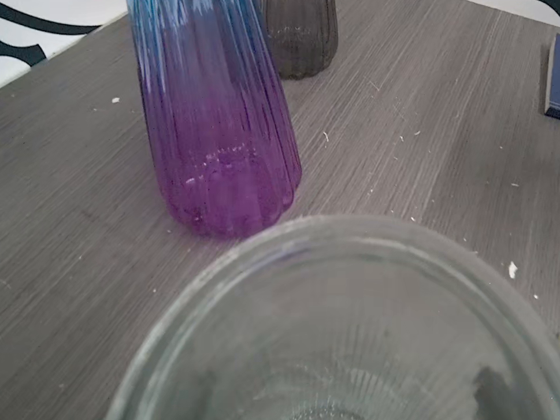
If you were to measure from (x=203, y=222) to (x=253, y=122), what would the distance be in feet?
0.283

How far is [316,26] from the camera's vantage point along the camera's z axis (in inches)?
14.78

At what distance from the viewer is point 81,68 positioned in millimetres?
439

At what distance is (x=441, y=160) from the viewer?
1.104 ft

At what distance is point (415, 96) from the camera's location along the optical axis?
38.8 centimetres

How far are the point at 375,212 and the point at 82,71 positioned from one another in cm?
34.0

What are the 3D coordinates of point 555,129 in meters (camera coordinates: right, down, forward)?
(0.279, -0.076, 0.349)

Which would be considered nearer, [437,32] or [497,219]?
[497,219]

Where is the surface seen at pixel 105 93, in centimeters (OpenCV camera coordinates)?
(-17.2, -11.3, 41.4)

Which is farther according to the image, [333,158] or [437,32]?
[437,32]

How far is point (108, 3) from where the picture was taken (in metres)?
0.516

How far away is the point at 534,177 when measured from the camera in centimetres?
31.9

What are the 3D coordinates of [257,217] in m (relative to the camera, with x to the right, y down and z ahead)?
(-0.013, 0.004, 0.279)

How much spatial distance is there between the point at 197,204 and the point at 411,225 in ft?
0.525

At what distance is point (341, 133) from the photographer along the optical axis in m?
0.364

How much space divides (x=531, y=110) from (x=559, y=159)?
0.066 metres

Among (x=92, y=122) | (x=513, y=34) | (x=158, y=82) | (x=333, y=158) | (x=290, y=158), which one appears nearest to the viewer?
(x=158, y=82)

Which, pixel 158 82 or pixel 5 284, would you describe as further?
pixel 5 284

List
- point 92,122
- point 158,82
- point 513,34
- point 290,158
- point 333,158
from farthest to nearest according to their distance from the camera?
point 513,34 → point 92,122 → point 333,158 → point 290,158 → point 158,82

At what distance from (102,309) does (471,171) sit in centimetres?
30.6

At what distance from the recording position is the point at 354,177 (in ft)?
1.094

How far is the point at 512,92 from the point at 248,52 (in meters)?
0.326

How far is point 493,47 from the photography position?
16.92 inches
